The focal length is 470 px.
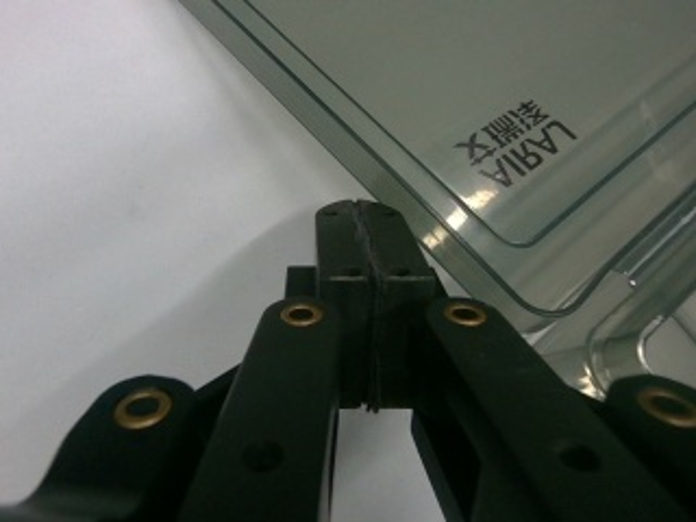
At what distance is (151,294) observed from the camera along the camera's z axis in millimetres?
101

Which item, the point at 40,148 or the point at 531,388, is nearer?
the point at 531,388

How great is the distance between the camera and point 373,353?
8.5 centimetres

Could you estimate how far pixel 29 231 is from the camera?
0.100 m

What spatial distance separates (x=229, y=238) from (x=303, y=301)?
0.037 m

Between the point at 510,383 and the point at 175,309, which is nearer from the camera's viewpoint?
the point at 510,383

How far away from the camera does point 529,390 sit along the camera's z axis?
0.062 m

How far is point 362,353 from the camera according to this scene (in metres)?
0.085

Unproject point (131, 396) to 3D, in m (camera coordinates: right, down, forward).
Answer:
(-0.029, 0.018, 0.061)

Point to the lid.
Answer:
[516,120]

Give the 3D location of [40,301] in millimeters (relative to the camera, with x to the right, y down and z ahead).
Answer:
(-66, 9, 96)

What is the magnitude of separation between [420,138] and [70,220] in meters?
0.088

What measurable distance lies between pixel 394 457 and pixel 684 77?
147 mm

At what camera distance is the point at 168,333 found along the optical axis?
99mm

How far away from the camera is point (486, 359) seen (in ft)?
0.223

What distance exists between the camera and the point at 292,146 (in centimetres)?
12.0

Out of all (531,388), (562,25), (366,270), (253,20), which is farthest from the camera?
(562,25)

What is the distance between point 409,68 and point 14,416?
0.415 feet
